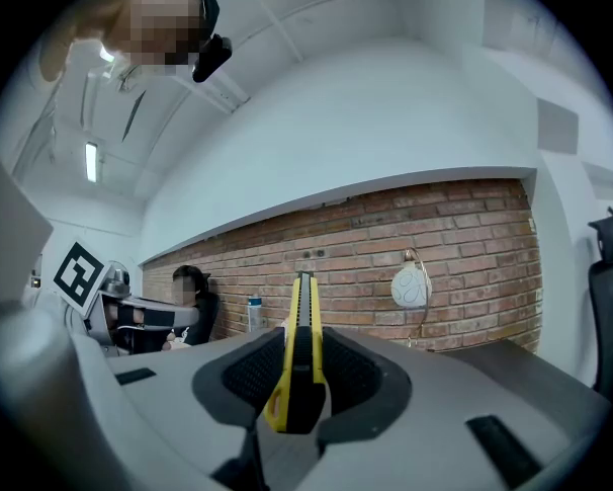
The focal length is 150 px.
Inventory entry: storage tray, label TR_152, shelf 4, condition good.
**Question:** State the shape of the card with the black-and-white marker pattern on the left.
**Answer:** Square

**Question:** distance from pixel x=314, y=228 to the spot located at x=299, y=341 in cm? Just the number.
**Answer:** 65.1

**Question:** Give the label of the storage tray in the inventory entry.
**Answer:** The storage tray's label is TR_152.

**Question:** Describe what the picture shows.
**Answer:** A wide-angle view from a gripper shows it holding a yellow and dark tool over a grey surface, with a brick wall behind and a seated person on the left.

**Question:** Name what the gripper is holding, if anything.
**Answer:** A yellow and dark hand tool

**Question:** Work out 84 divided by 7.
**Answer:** 12

